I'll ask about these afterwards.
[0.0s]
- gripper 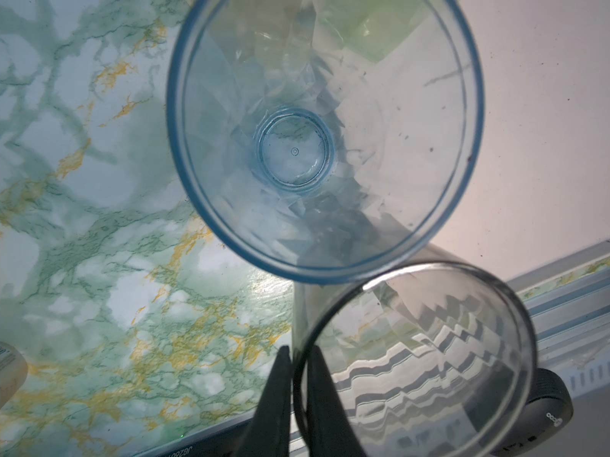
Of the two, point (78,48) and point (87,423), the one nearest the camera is point (78,48).
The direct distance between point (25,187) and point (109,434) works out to 212 mm.
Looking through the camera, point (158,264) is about 208 mm away.
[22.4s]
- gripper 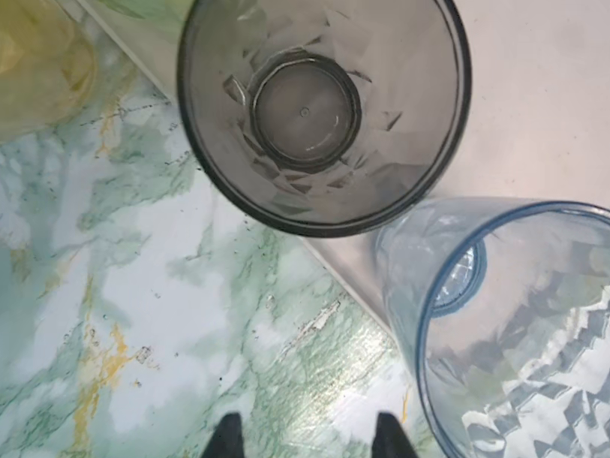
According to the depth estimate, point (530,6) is 270 mm from the camera.
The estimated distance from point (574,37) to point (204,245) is 235 mm.
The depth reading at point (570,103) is 279 mm.
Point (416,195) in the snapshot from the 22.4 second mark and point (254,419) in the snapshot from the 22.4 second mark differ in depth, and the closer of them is point (416,195) in the snapshot from the 22.4 second mark.
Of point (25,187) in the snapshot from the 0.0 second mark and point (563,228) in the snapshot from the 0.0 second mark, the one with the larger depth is point (563,228) in the snapshot from the 0.0 second mark.
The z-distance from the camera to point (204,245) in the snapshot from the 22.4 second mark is 285 mm.
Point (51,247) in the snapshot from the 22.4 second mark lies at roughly 281 mm from the camera.
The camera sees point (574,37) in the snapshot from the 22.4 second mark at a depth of 274 mm.
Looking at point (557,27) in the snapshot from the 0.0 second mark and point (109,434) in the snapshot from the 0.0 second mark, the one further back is point (109,434) in the snapshot from the 0.0 second mark.
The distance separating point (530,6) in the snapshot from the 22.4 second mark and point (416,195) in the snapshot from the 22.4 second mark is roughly 194 mm.
